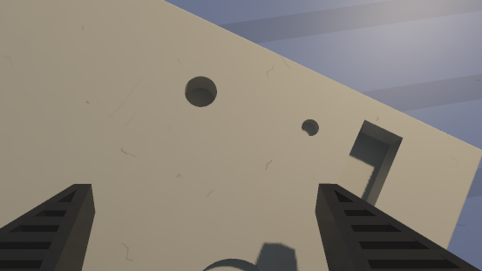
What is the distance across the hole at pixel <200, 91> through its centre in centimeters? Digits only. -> 1.0
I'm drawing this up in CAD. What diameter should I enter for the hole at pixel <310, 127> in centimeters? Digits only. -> 0.5
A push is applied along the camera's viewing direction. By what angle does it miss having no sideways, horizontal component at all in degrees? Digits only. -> 15
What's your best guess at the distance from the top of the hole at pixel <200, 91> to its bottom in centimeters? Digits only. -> 1.1
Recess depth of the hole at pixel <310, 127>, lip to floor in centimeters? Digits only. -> 0.4
